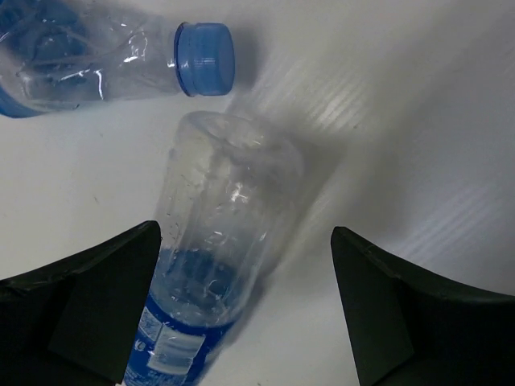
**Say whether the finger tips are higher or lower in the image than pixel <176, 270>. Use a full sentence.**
In the image, the finger tips appear higher than pixel <176, 270>.

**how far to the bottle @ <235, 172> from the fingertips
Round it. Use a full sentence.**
From the end effector fingertips to the bottle @ <235, 172> it is 5 cm.

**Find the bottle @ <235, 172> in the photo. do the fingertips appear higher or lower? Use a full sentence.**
The fingertips are lower in the photo.

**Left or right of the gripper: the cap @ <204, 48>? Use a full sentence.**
The side of the gripper that the cap @ <204, 48> is on is the left.

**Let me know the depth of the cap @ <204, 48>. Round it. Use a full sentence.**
The camera is separated from the cap @ <204, 48> by 14 cm.

